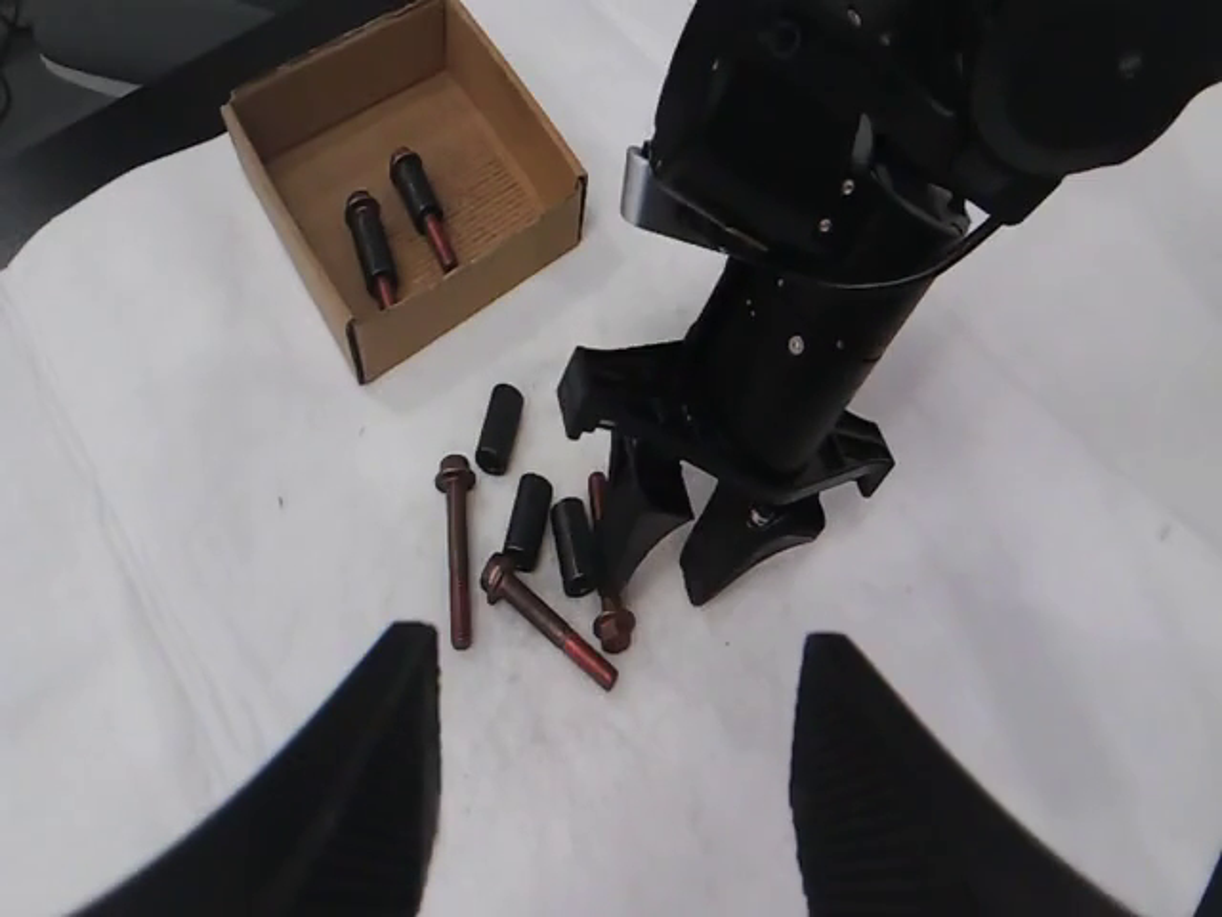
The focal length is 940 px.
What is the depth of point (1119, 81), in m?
0.190
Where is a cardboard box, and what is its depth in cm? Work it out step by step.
Location: (556, 203)
Edge pixels: (285, 246), (539, 105)
Size in pixels = sqrt((539 - 285)^2 + (246 - 105)^2) = 291 px
Physical size: about 14.4 cm
Distance = focal length * physical size / size in pixels = 940 * 14.4 / 291 = 46.5 cm
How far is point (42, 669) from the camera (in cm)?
35.8
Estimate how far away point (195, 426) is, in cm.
41.7
